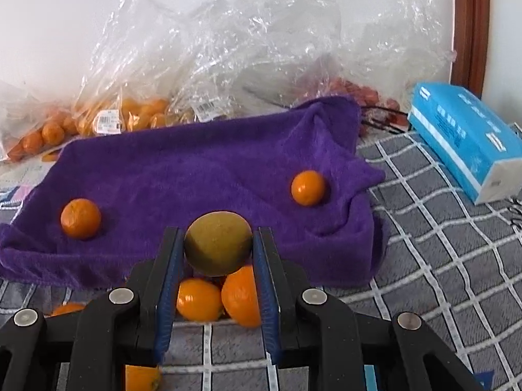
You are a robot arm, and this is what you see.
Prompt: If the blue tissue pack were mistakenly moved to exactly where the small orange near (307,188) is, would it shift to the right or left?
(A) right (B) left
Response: B

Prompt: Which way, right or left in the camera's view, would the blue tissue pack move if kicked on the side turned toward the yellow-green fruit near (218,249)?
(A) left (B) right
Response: B

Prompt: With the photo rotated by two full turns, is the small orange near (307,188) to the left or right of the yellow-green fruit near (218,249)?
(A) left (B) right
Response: B

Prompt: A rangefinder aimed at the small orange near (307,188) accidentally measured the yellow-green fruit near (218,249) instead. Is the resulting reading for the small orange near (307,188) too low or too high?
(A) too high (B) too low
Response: B

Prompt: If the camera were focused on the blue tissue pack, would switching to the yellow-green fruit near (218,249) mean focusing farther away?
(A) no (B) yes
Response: A

